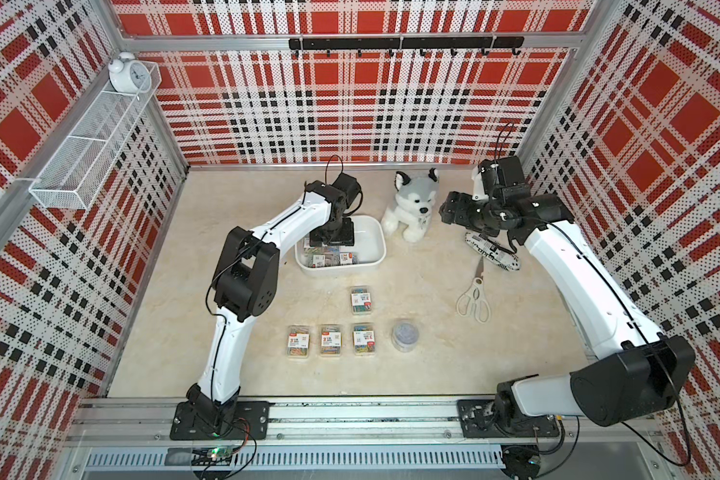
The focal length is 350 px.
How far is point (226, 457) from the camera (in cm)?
70.7
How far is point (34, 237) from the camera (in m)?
0.663
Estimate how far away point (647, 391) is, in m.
0.430
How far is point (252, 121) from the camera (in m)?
1.144
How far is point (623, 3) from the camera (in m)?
0.820
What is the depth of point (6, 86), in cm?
60.9
